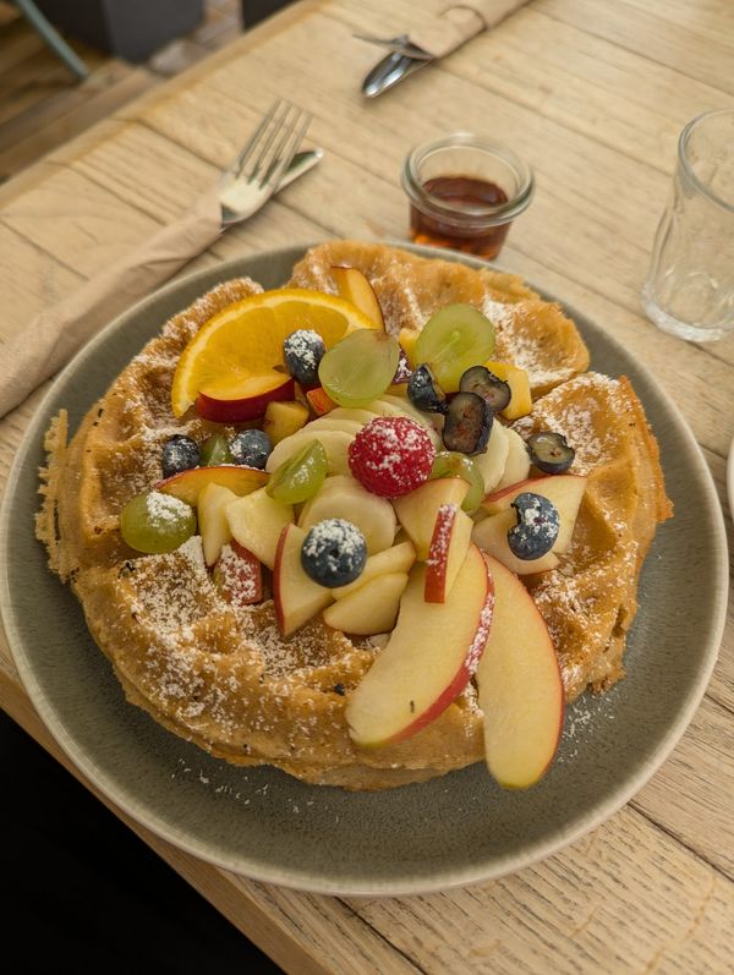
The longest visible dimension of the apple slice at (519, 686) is 6.6 cm.
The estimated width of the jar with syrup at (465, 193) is 5.4 cm.
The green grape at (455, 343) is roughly 2.3 cm across.
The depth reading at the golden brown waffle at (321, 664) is 38.8 cm.
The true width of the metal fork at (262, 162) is 2.2 cm.
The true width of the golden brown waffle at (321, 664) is 18.7 cm.
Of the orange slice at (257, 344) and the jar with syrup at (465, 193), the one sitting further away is the jar with syrup.
